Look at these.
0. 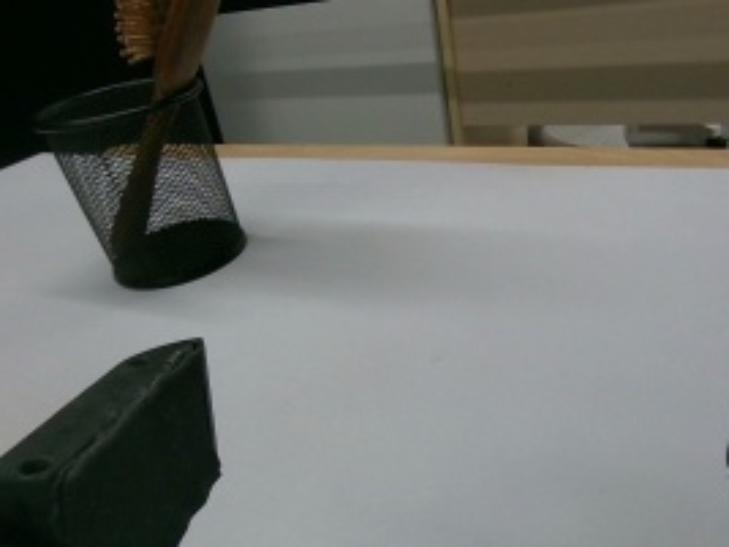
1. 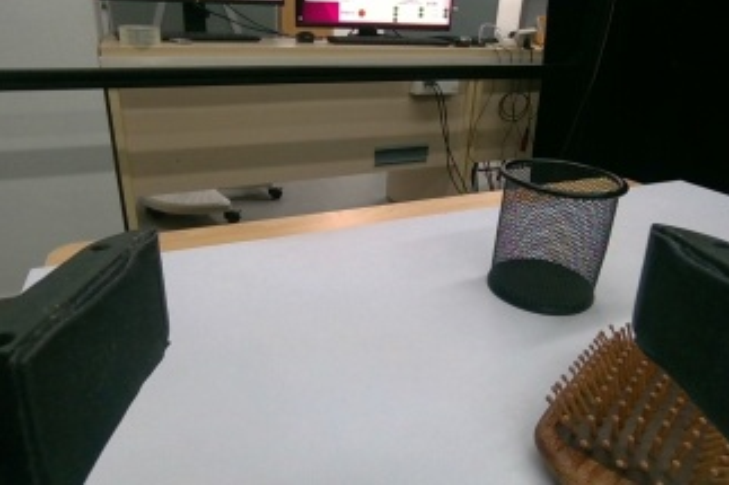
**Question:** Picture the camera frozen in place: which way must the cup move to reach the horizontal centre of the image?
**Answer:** Left.

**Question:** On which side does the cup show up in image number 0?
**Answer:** Left.

